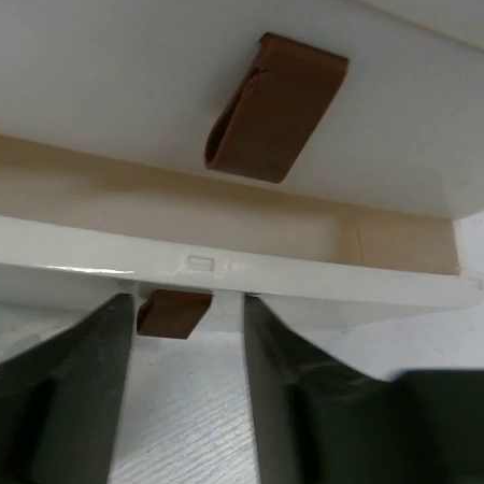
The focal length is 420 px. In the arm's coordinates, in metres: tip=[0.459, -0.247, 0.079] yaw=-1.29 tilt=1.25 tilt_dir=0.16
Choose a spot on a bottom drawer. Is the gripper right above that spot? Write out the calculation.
Bottom drawer: pixel (317, 284)
Spot straight below the gripper: (186, 305)
Gap right in the picture ≈ 0.040 m
Gap up in the picture ≈ 0.005 m
Picture right, in the arm's axes = (cos(yaw), sin(yaw)) = (cos(-1.29), sin(-1.29)) = (0.277, -0.961)
Picture up, in the arm's axes = (-sin(yaw), cos(yaw)) = (0.961, 0.277)
Move = gap right · picture right + gap up · picture up = 0.040 · (0.277, -0.961) + 0.005 · (0.961, 0.277) = (0.016, -0.037) m
New position = tip + move = (0.459, -0.247) + (0.016, -0.037) = (0.475, -0.284) m
Length of the move = √(0.016² + (-0.037)²) = 0.040 m
Lined up (within 0.02 m)? 0.040 ≥ 0.02, so no
